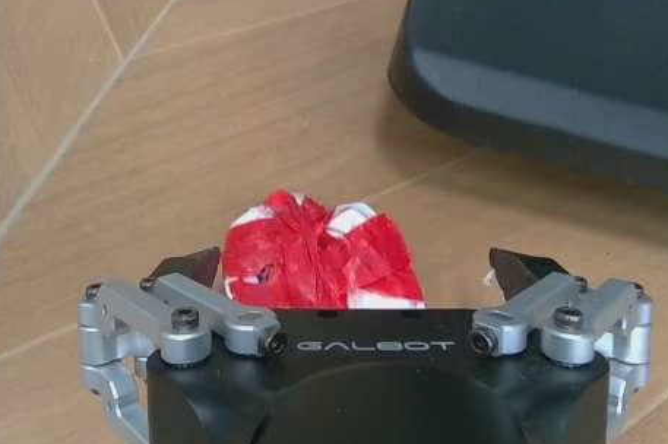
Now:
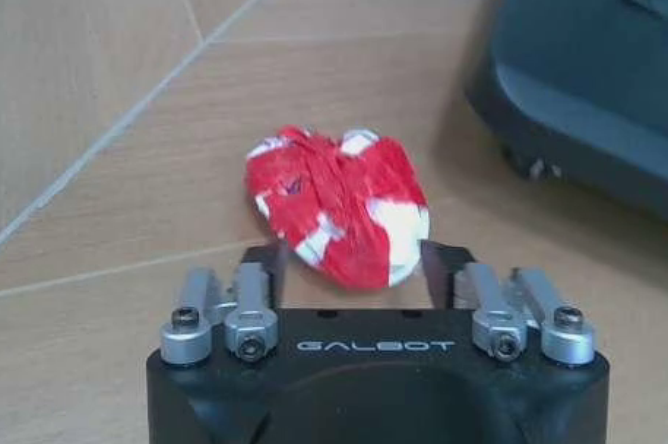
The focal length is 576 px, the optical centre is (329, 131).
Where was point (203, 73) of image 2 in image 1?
[127, 96]
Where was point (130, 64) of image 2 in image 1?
[48, 102]
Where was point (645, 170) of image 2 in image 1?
[586, 139]
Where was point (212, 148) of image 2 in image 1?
[143, 178]
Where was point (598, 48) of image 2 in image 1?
[529, 5]
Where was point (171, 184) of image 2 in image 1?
[103, 228]
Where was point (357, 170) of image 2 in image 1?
moved
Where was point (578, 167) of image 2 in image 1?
[516, 144]
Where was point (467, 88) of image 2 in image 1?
[390, 76]
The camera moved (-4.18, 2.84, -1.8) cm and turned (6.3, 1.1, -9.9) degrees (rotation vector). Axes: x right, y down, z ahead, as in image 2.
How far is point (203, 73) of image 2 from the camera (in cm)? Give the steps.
Same point in image 1: (127, 96)
Lens distortion: small
Corrected for the turn = (127, 96) rotated by (-6.3, -1.1, 9.9) degrees = (119, 124)
Disparity in x = 119 - 203 = -84 px
Pixels from centre = 119 - 329 = -210 px
Depth = (focal length * move right - pixels from centre * move ahead) / disparity = (576 * (-4.18) - (-210) * (-1.8)) / (-84) = (-2407.68 - 378) / (-84) = -2785.68 / (-84) = 33.2 cm
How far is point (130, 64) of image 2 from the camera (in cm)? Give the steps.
Same point in image 1: (48, 102)
Lens distortion: small
Corrected for the turn = (48, 102) rotated by (-6.3, -1.1, 9.9) degrees = (39, 116)
Disparity in x = 39 - 130 = -91 px
Pixels from centre = 39 - 329 = -290 px
Depth = (focal length * move right - pixels from centre * move ahead) / disparity = (576 * (-4.18) - (-290) * (-1.8)) / (-91) = (-2407.68 - 522) / (-91) = -2929.68 / (-91) = 32.2 cm
